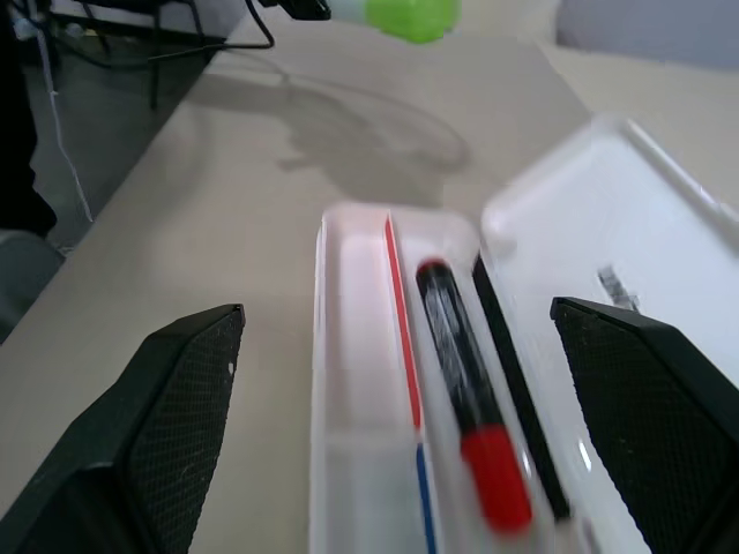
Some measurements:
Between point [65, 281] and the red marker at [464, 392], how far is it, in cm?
approx 20.1 centimetres
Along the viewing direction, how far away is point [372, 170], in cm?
32.8 centimetres.
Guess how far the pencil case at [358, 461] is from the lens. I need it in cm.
The depth is 17.5 centimetres.
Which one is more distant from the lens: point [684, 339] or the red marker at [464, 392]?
The red marker at [464, 392].
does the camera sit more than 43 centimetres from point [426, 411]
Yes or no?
no
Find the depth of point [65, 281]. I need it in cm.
Roughly 22.7 centimetres.
